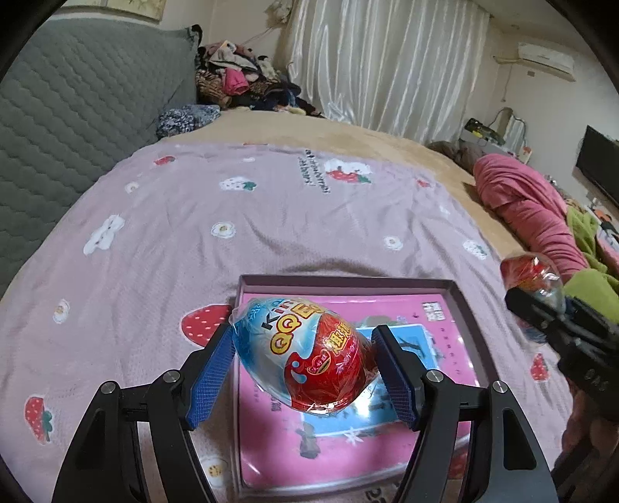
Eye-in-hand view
- the spot at (468, 165) distance from viewpoint: 1110 millimeters
- distance from camera to the spot at (278, 311): 103 millimeters
- distance from the spot at (465, 254) to the spot at (394, 282): 242 millimeters
- the spot at (232, 65) depth (from camera): 1106 millimeters
- the spot at (434, 350) camera range: 256 millimeters
